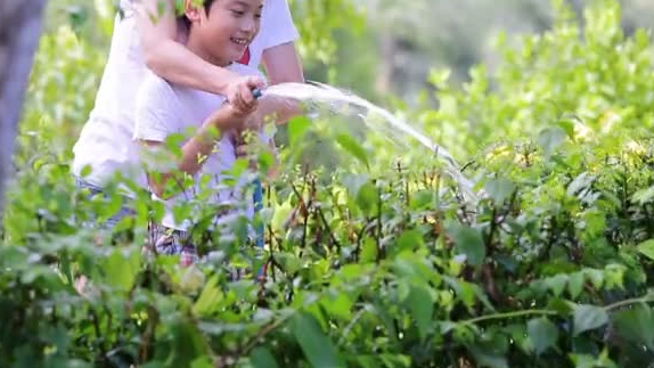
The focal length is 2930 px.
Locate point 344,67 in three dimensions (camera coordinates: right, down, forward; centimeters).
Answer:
(28, -186, 4672)

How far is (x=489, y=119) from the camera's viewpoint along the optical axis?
1502 cm

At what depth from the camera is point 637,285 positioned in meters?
6.01

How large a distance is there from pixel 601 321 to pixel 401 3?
47481 millimetres

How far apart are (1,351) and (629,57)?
422 inches

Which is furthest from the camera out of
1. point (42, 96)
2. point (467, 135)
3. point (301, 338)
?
point (42, 96)

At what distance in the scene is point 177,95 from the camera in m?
8.09

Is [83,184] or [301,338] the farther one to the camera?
[83,184]

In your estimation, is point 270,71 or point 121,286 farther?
point 270,71

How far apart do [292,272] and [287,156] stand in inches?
10.3

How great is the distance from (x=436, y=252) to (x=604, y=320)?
546 millimetres

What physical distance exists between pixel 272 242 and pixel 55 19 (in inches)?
614

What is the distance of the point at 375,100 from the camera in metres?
41.7

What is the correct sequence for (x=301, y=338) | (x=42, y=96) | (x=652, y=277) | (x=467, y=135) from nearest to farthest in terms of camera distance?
(x=301, y=338), (x=652, y=277), (x=467, y=135), (x=42, y=96)

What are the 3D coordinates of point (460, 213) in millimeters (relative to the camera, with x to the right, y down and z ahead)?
(278, 61, 6070)

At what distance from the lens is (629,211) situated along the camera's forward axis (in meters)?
6.62

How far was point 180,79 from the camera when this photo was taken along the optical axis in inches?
310

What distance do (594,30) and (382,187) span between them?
9.56 meters

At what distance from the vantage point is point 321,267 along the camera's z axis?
5.76 metres

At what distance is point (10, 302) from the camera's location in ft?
15.9

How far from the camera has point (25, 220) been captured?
196 inches

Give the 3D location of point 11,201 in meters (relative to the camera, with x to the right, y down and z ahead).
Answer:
(-0.54, 0.03, 5.03)
